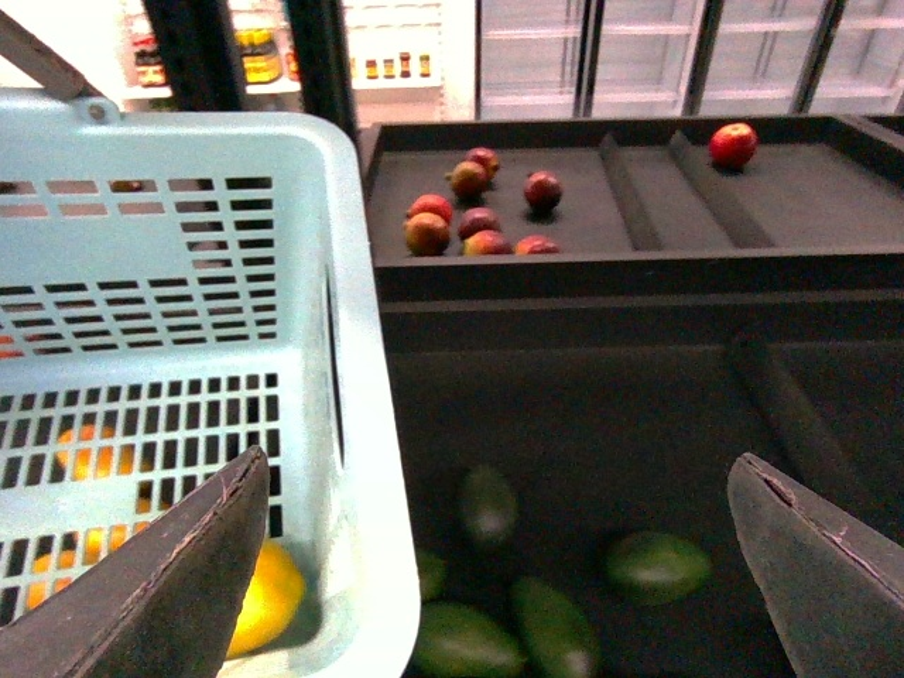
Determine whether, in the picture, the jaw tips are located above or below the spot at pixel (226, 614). The jaw tips appear above the spot at pixel (226, 614) in the picture.
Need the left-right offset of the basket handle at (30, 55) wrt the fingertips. From here, 7.7 inches left.
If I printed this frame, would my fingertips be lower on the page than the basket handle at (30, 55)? Yes.
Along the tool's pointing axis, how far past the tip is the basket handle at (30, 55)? Approximately 7.9 inches.
